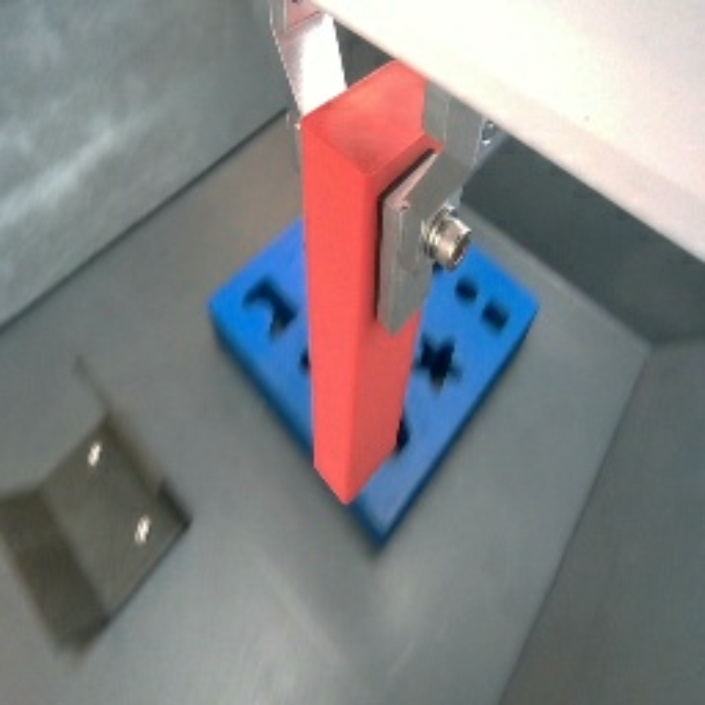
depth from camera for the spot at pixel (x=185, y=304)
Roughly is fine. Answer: 47 cm.
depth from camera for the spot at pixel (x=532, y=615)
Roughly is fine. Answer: 34 cm.
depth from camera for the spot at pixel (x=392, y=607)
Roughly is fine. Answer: 34 cm.
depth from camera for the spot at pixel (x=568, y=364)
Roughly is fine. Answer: 44 cm.
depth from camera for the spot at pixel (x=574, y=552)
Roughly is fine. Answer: 35 cm.
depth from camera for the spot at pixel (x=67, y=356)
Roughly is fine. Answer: 44 cm.
